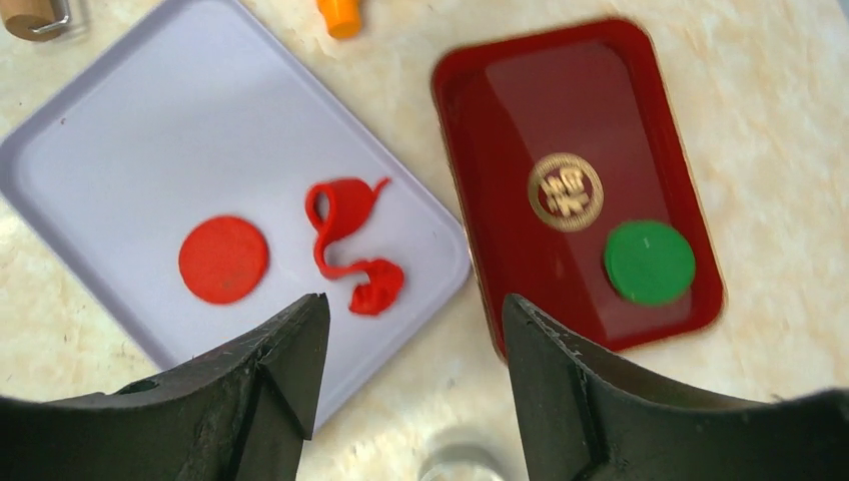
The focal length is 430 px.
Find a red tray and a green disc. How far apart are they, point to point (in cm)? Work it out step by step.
Red tray: pixel (550, 97), depth ≈ 33.0 cm
Green disc: pixel (650, 260), depth ≈ 31.0 cm
Offset across the image ≈ 14.0 cm
Depth offset = 33.0 - 31.0 = 2.0 cm
Distance = √(offset across the image² + depth offset²) = √(14.0² + 2.0²) = 14.1 cm
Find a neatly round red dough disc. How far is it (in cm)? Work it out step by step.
Pixel: (222, 261)
Edge pixels: (191, 291), (255, 227)
Size in pixels = √((255 - 191)² + (291 - 227)²) = 91 px
Actual size ≈ 6.4 cm
Distance from the camera = focal length · actual size / size in pixels = 430 · 6.4 / 91 = 30.2 cm
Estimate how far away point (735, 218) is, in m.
0.32
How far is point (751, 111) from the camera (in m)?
0.33
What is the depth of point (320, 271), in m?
0.29
